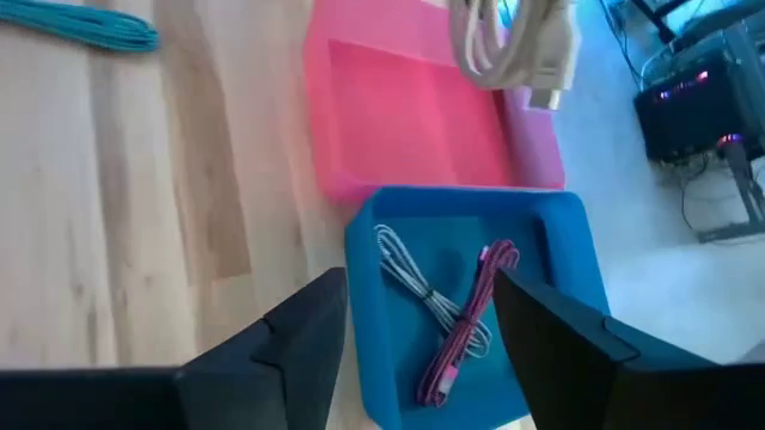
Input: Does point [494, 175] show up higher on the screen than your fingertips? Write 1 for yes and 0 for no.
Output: 1.
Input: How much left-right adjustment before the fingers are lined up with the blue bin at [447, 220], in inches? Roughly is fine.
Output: Roughly 2 inches right.
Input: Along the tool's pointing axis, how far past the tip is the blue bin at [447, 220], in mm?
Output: Something like 275 millimeters.
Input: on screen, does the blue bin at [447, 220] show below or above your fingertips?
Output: In the image, the blue bin at [447, 220] is above the fingertips.
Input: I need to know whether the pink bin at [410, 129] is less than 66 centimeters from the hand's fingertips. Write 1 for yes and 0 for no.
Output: 1
